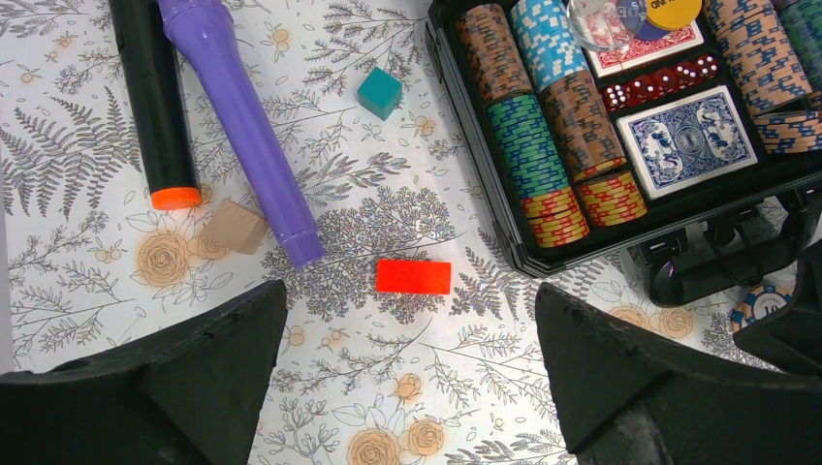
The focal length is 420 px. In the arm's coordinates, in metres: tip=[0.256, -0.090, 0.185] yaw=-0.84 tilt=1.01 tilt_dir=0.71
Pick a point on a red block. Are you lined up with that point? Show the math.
Red block: at (406, 276)
Going straight down, the gripper lands at: (403, 290)
Gap right in the picture ~ 0.002 m
Gap up in the picture ~ 0.010 m
Picture right, in the arm's axes = (cos(yaw), sin(yaw)) = (cos(-0.84), sin(-0.84)) = (0.667, -0.745)
Picture up, in the arm's axes = (-sin(yaw), cos(yaw)) = (0.745, 0.667)
Move = gap right * picture right + gap up * picture up = 0.002 * (0.667, -0.745) + 0.010 * (0.745, 0.667) = (0.009, 0.005) m
New position = tip + move = (0.256, -0.090) + (0.009, 0.005) = (0.265, -0.085) m
Length of the move = sqrt(0.009**2 + 0.005**2) = 0.010 m
Lined up (within 0.02 m)? 0.010 < 0.02, so yes
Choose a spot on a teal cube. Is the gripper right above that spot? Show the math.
Teal cube: at (381, 89)
Going straight down, the gripper lands at: (403, 290)
Gap right in the picture ~ -0.017 m
Gap up in the picture ~ 0.150 m
Picture right, in the arm's axes = (cos(yaw), sin(yaw)) = (cos(-0.84), sin(-0.84)) = (0.667, -0.745)
Picture up, in the arm's axes = (-sin(yaw), cos(yaw)) = (0.745, 0.667)
Move = gap right * picture right + gap up * picture up = -0.017 * (0.667, -0.745) + 0.150 * (0.745, 0.667) = (0.100, 0.113) m
New position = tip + move = (0.256, -0.090) + (0.100, 0.113) = (0.356, 0.023) m
Length of the move = sqrt(0.100**2 + 0.113**2) = 0.151 m
Lined up (within 0.02 m)? 0.151 >= 0.02, so no
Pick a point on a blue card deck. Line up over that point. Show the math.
Blue card deck: at (686, 138)
Going straight down, the gripper lands at: (403, 290)
Gap right in the picture ~ 0.213 m
Gap up in the picture ~ 0.114 m
Picture right, in the arm's axes = (cos(yaw), sin(yaw)) = (cos(-0.84), sin(-0.84)) = (0.667, -0.745)
Picture up, in the arm's axes = (-sin(yaw), cos(yaw)) = (0.745, 0.667)
Move = gap right * picture right + gap up * picture up = 0.213 * (0.667, -0.745) + 0.114 * (0.745, 0.667) = (0.227, -0.083) m
New position = tip + move = (0.256, -0.090) + (0.227, -0.083) = (0.483, -0.173) m
Length of the move = sqrt(0.227**2 + (-0.083)**2) = 0.242 m
Already lined up (within 0.02 m)? 0.242 >= 0.02, so no
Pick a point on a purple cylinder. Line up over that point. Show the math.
Purple cylinder: at (198, 23)
Going straight down, the gripper lands at: (403, 290)
Gap right in the picture ~ -0.148 m
Gap up in the picture ~ 0.189 m
Picture right, in the arm's axes = (cos(yaw), sin(yaw)) = (cos(-0.84), sin(-0.84)) = (0.667, -0.745)
Picture up, in the arm's axes = (-sin(yaw), cos(yaw)) = (0.745, 0.667)
Move = gap right * picture right + gap up * picture up = -0.148 * (0.667, -0.745) + 0.189 * (0.745, 0.667) = (0.042, 0.236) m
New position = tip + move = (0.256, -0.090) + (0.042, 0.236) = (0.298, 0.146) m
Length of the move = sqrt(0.042**2 + 0.236**2) = 0.240 m
Already lined up (within 0.02 m)? 0.240 >= 0.02, so no
